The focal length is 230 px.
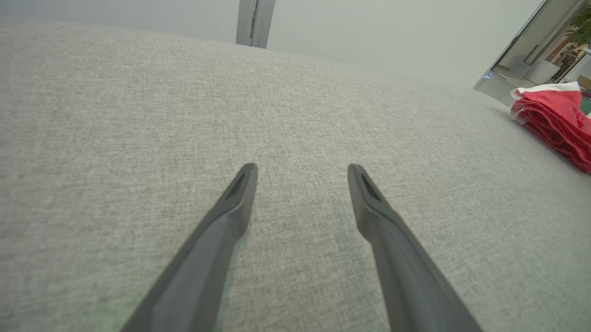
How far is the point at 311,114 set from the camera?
17.4cm

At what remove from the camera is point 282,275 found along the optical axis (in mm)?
86

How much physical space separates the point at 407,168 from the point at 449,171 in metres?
0.044

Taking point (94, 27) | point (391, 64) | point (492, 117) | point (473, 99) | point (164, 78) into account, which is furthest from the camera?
point (391, 64)

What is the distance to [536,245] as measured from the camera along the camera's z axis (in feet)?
0.473

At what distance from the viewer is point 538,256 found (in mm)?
138

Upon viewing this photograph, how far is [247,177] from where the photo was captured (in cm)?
9.1

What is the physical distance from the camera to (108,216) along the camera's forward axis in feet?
0.269

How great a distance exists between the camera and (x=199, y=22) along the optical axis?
48.0 cm

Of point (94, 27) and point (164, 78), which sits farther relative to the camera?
point (94, 27)

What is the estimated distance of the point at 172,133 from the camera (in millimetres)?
120

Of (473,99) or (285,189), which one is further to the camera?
(473,99)

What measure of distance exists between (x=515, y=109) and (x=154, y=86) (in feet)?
1.633

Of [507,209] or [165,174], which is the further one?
[507,209]

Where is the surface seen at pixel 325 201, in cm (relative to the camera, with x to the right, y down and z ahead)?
(1.6, 2.2, 11.6)

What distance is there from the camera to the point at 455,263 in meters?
0.114

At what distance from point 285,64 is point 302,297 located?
0.733 ft

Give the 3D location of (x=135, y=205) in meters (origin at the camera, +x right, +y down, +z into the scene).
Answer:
(-0.064, 0.019, 0.088)

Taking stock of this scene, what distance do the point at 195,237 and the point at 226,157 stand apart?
0.189ft

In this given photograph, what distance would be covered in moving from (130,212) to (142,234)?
0.036 ft

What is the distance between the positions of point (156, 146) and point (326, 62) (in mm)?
249

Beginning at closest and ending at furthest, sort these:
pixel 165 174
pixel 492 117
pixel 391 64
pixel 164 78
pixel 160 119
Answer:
pixel 165 174 → pixel 160 119 → pixel 164 78 → pixel 492 117 → pixel 391 64

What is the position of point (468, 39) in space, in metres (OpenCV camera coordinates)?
(0.619, -0.426, 0.773)
